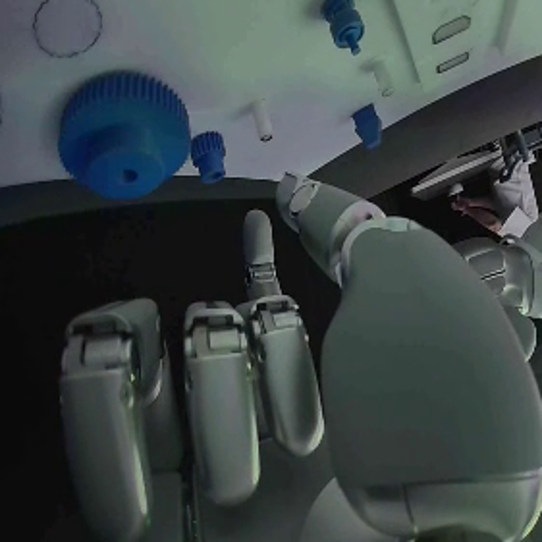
Is the blue gear at [124, 130] at a shallower depth than the spot at [517, 80]?
Answer:
Yep.
Is the distance from the camera to the spot at [348, 22] greater than the distance to the spot at [531, 72]?
Answer:
Nope.
Tell me the distance from the camera to the spot at [245, 62]. Report lengths in m.
Answer:
~0.108 m.
Looking at this photo, what's the depth of the spot at [199, 151]? Report lengths in m.
Answer:
~0.150 m.
